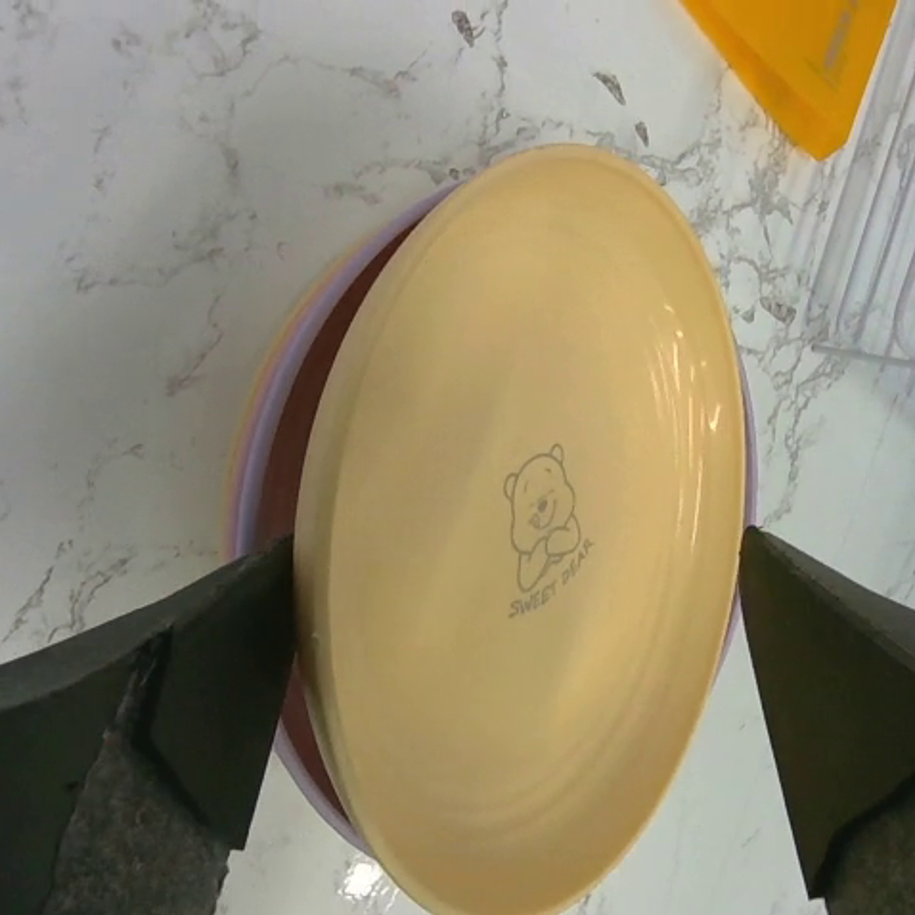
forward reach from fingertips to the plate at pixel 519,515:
3.6 cm
